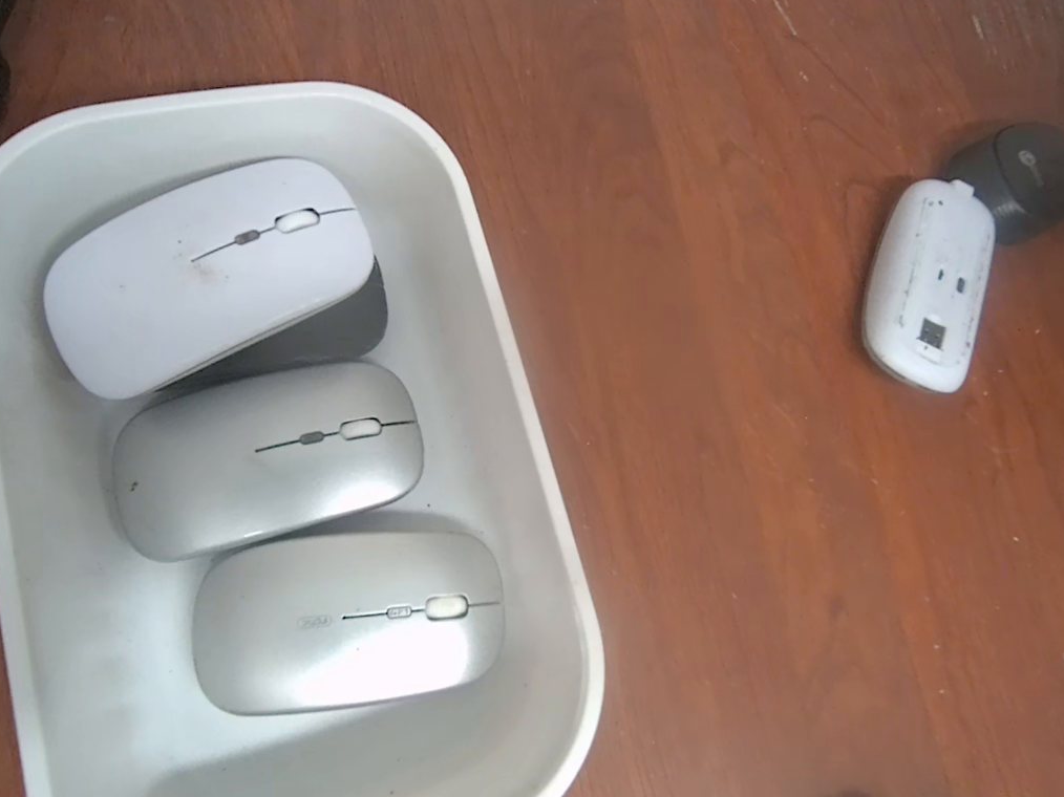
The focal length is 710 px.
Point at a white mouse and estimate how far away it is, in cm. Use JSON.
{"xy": [242, 252], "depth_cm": 24.5}
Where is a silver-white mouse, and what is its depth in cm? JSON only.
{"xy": [333, 619], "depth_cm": 24.7}
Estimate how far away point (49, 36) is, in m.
0.302
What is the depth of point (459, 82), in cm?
34.6
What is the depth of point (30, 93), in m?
0.295
